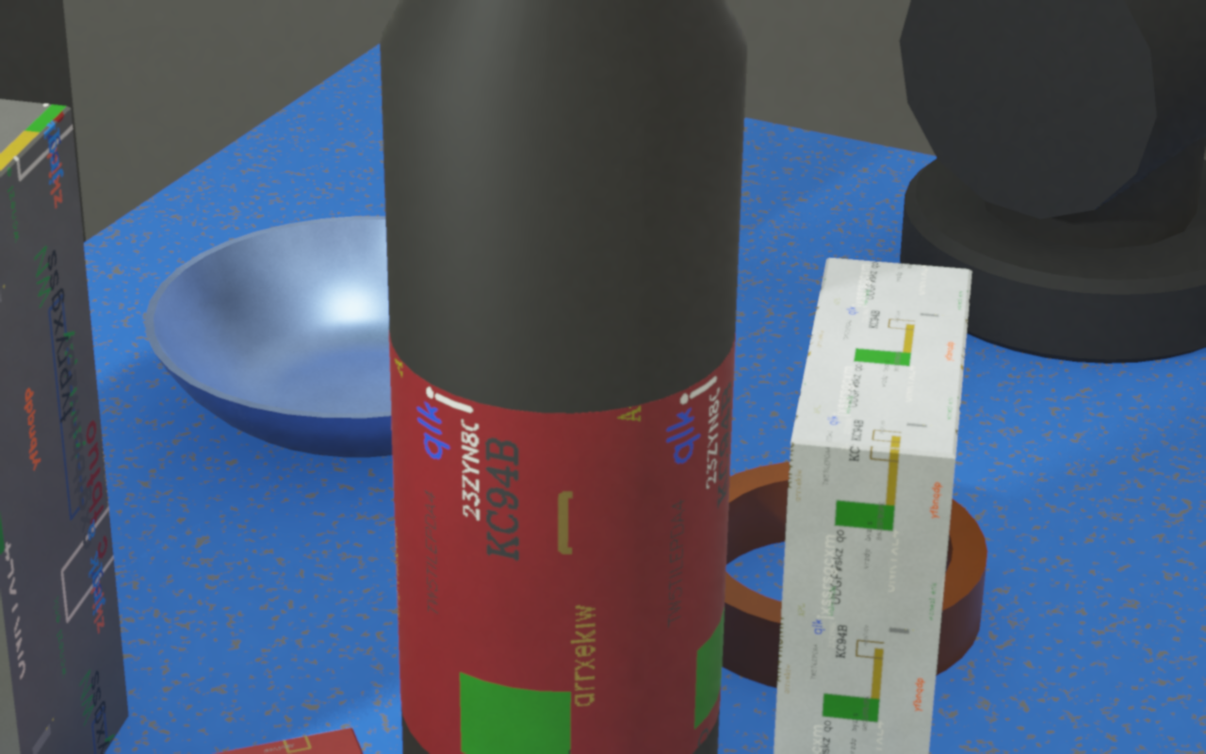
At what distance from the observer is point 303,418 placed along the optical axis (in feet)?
2.813

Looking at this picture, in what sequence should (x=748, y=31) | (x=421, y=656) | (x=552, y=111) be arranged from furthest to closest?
(x=748, y=31) → (x=421, y=656) → (x=552, y=111)

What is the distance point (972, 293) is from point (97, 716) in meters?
0.383

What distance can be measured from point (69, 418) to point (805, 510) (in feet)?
0.727

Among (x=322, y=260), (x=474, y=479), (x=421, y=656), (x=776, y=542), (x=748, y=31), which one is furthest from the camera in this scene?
(x=748, y=31)

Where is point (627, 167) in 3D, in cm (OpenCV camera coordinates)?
(0.6, -4.8, 59.9)

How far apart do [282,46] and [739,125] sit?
293.3cm

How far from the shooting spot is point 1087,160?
3.068ft

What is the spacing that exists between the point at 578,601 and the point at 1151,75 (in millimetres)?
355

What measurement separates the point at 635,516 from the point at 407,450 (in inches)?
2.39

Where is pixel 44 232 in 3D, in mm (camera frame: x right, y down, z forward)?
(-143, -37, 674)

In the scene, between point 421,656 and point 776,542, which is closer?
point 421,656

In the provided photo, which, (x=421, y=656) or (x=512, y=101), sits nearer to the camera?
(x=512, y=101)

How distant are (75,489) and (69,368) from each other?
36mm

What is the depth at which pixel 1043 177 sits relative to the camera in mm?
950

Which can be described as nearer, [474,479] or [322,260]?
[474,479]

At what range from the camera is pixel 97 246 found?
3.433 ft

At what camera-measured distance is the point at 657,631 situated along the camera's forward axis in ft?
2.193

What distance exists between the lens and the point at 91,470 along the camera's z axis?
72.5 centimetres

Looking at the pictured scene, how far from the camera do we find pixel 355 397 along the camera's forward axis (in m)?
0.936

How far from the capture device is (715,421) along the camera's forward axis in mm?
656

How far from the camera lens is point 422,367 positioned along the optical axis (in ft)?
2.100

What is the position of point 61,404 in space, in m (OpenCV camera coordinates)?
(-0.144, 0.007, 0.698)
